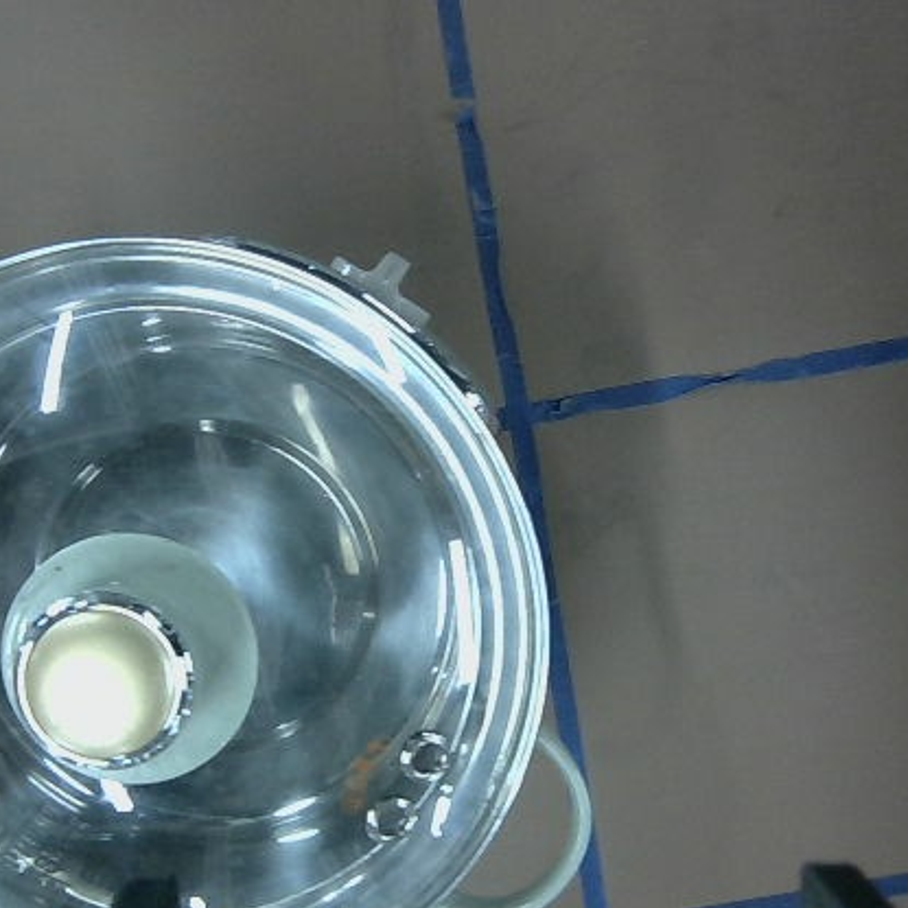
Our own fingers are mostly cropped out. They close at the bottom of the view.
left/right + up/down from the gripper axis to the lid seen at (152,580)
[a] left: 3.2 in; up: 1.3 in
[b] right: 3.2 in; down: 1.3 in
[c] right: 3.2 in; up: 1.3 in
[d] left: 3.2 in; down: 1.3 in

[a]

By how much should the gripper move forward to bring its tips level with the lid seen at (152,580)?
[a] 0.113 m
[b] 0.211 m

[a]

